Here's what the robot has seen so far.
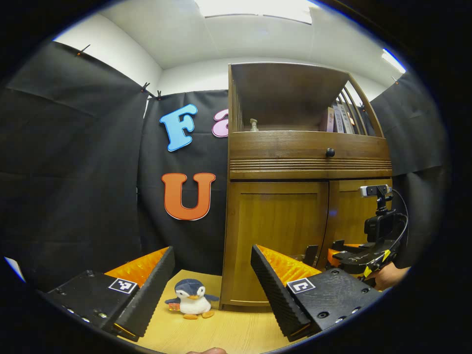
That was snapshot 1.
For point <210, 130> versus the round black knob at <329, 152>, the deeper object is point <210, 130>.
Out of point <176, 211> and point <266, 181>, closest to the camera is point <266, 181>.
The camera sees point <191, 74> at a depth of 50 inches.
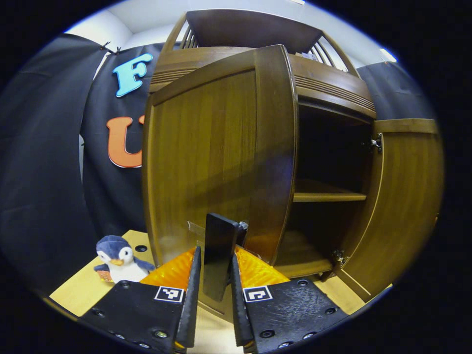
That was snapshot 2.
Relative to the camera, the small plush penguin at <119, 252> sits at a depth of 10 inches.
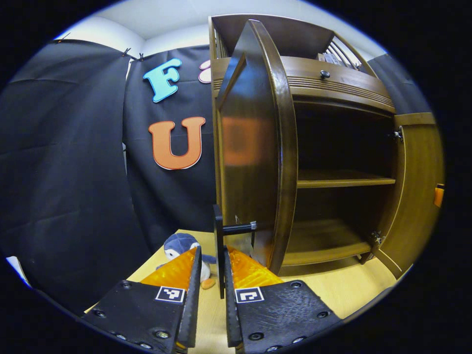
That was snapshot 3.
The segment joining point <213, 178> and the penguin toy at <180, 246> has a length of 17 inches.
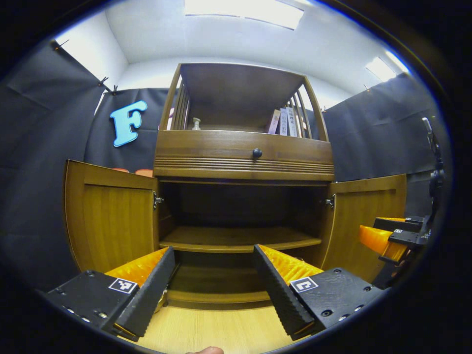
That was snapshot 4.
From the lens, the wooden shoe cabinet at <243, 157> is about 16 inches away.
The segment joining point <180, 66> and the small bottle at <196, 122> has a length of 13 inches.
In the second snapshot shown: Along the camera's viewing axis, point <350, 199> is 11 inches out.
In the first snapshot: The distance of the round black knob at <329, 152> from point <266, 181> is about 8 inches.
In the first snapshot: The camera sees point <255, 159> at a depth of 15 inches.
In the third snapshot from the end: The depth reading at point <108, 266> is 9 inches.
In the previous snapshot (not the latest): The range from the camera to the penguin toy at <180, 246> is 13 inches.
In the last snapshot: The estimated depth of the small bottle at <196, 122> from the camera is 28 inches.
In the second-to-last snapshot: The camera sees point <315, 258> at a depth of 15 inches.
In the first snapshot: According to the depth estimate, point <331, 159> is 14 inches from the camera.
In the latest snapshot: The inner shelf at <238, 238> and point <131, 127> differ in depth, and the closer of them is the inner shelf at <238, 238>.
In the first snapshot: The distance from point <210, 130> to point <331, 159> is 26 inches.
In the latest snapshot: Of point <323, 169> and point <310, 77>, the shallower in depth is point <323, 169>.
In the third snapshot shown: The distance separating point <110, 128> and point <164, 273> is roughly 30 inches.
